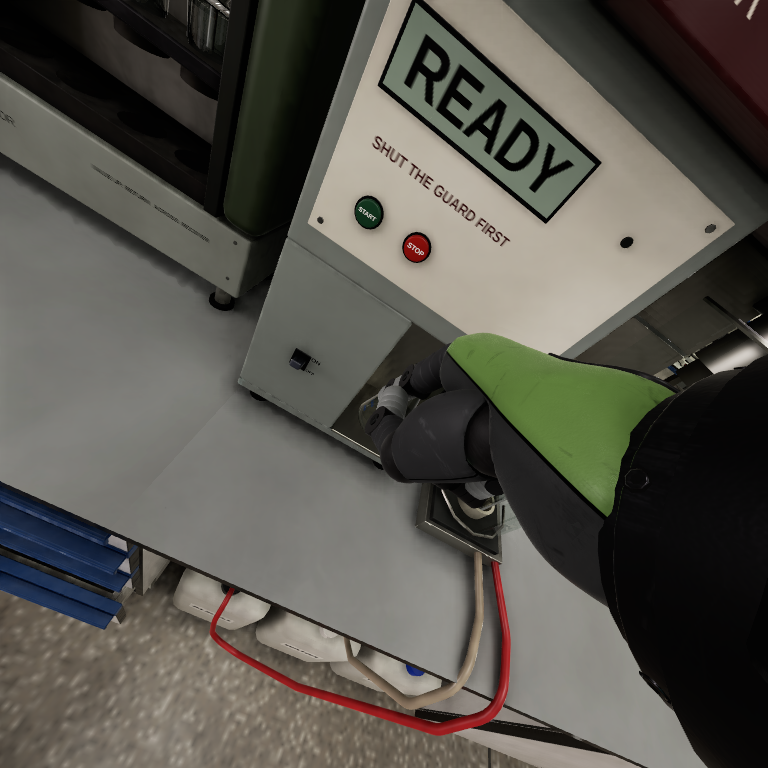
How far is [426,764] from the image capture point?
1.016 metres

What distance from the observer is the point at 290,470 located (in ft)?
1.469

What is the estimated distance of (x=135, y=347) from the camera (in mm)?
439

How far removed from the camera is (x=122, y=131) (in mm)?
407

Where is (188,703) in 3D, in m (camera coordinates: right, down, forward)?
(-0.529, 0.864, 0.841)

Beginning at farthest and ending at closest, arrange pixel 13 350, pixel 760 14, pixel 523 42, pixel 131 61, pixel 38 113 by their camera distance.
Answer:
pixel 131 61 > pixel 38 113 > pixel 13 350 > pixel 523 42 > pixel 760 14

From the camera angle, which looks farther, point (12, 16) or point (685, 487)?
point (12, 16)

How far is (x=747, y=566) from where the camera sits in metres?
0.031

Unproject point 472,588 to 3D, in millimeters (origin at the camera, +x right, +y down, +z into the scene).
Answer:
(138, 318, 484)

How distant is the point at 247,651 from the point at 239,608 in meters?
0.363

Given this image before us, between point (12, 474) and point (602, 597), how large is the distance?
1.557 feet

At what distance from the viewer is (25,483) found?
30.4 cm

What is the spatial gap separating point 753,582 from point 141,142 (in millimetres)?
621

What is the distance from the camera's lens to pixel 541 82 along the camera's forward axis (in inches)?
7.70

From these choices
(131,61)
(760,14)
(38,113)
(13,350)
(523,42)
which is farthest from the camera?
(131,61)

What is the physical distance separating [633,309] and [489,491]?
244 mm

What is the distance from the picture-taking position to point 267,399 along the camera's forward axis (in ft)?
1.507

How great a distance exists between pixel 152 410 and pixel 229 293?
0.729 feet

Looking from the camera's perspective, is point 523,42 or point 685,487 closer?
point 685,487

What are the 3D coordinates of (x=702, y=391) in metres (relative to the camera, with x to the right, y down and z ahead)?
(0.049, 0.001, 0.048)

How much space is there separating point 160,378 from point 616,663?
873mm

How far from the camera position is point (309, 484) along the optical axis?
45.0cm
